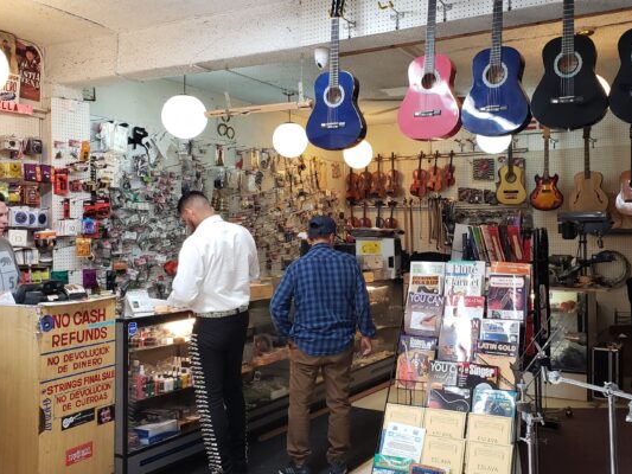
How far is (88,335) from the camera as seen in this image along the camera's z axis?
135 inches

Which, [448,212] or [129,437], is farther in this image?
[448,212]

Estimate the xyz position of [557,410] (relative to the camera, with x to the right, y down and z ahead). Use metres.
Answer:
(2.16, 1.55, 5.25)

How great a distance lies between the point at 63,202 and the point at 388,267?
288cm

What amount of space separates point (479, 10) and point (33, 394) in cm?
313

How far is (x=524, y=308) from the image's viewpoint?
3.07 m

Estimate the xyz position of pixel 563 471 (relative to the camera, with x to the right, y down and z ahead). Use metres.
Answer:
(1.64, 1.55, 3.89)

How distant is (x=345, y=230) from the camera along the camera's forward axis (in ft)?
26.9

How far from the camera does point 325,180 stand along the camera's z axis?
852 centimetres

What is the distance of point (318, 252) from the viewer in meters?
3.83

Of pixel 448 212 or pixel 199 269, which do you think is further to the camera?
pixel 448 212

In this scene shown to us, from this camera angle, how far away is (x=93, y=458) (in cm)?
343

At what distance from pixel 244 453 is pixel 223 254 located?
1.31 m

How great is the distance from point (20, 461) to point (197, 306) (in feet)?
3.91

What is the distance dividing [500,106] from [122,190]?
3.73 metres

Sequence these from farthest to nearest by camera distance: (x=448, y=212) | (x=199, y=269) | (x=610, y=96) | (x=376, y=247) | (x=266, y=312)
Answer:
(x=448, y=212)
(x=376, y=247)
(x=266, y=312)
(x=199, y=269)
(x=610, y=96)

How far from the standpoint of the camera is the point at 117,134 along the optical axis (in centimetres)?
556

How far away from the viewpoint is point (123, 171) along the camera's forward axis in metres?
5.66

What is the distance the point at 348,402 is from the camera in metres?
3.84

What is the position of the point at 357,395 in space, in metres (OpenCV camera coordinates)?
(0.39, 1.48, 5.67)

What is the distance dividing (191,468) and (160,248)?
252cm

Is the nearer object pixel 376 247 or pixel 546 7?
pixel 546 7

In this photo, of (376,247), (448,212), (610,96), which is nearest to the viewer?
(610,96)
